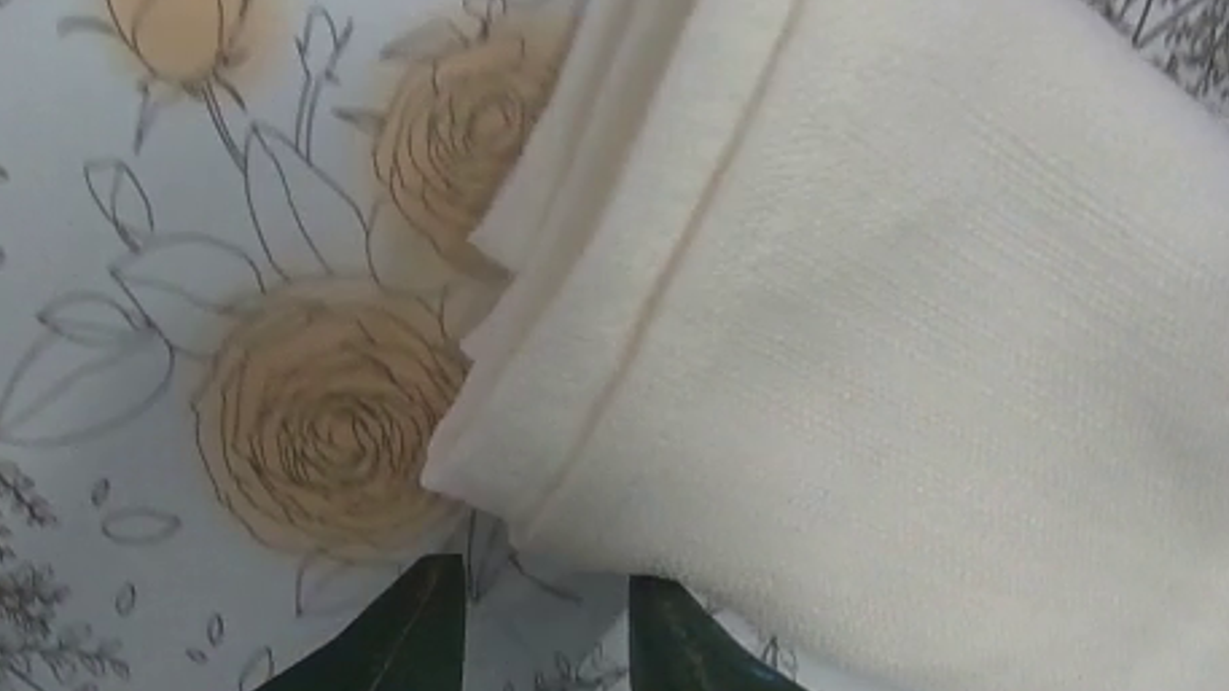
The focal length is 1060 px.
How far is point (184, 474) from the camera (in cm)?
14.1
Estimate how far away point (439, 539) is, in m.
0.149
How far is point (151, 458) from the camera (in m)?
0.139
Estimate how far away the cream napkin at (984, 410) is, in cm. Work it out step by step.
Physical size ~ 8.8 cm
Endpoints: (884, 677), (1122, 43)
Size in the image = sqrt((1122 - 884)**2 + (677 - 43)**2) = 677 px
Depth = focal length * physical size / size in the image = 1060 * 8.8 / 677 = 13.8 cm
